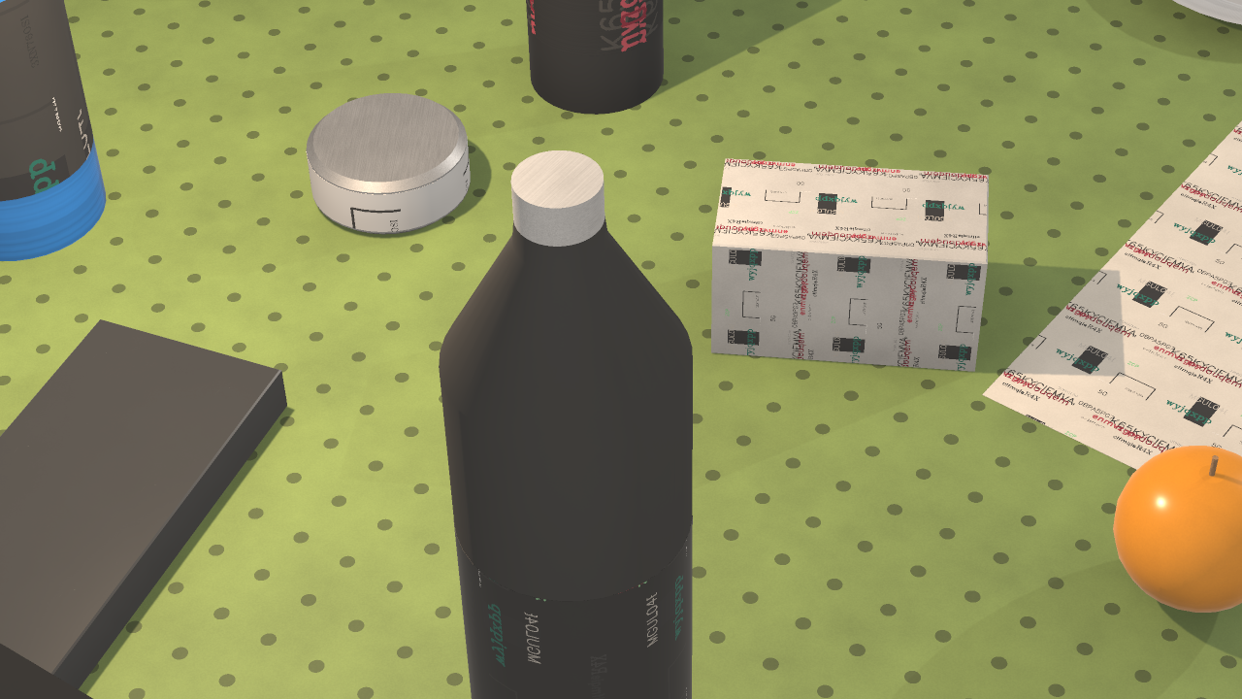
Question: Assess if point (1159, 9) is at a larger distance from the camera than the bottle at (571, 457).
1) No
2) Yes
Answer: 2)

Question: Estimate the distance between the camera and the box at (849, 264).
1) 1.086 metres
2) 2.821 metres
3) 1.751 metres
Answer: 1)

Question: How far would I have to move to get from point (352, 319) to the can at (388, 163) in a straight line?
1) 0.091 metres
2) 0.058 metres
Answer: 1)

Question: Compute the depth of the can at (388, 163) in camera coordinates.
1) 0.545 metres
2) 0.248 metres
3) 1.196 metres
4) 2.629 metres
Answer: 3)

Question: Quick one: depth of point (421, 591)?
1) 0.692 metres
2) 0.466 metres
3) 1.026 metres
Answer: 3)

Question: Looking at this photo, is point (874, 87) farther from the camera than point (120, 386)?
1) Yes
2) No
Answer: 1)

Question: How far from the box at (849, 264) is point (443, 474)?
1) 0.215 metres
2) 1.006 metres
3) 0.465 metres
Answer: 1)

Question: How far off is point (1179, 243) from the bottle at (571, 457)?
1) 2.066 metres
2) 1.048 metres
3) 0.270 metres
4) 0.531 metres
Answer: 4)

